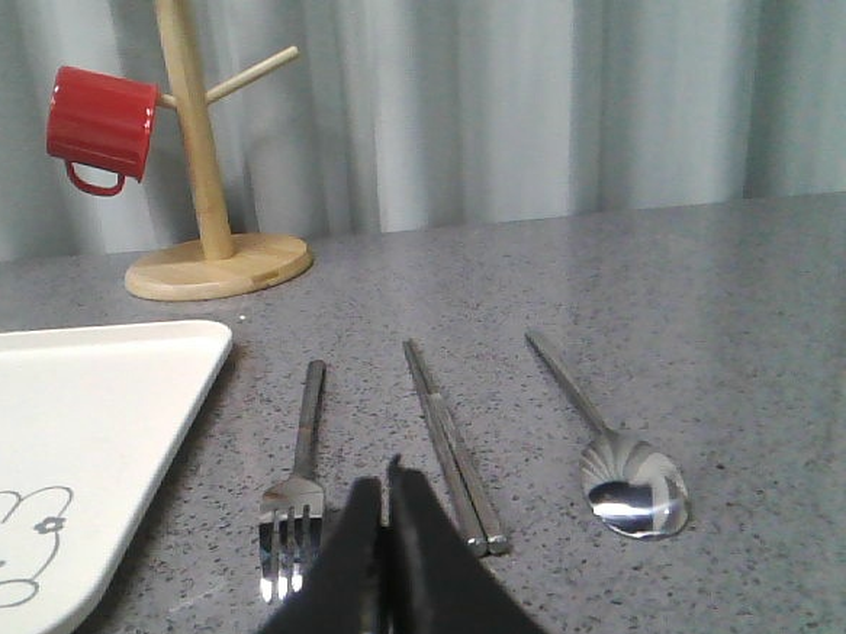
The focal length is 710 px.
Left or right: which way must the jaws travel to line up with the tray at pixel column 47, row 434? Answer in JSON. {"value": "left"}
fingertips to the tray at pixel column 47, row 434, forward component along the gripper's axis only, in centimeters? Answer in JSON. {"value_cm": 21.4}
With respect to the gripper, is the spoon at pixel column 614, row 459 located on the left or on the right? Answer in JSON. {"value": "right"}
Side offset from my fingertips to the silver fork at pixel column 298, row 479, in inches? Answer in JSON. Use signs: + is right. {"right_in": -1.4}
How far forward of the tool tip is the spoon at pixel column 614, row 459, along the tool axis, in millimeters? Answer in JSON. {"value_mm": 152}
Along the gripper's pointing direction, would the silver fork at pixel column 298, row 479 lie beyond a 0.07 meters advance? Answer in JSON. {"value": true}
